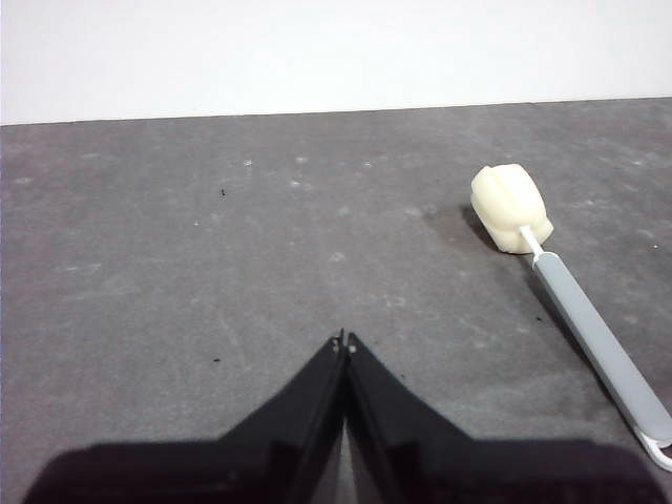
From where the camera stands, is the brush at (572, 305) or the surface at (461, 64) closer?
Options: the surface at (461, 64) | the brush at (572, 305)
the brush at (572, 305)
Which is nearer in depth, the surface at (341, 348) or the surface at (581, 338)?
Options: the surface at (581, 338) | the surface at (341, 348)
the surface at (341, 348)
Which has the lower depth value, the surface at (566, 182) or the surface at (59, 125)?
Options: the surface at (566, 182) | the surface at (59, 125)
the surface at (566, 182)
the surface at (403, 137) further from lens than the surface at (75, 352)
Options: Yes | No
Yes
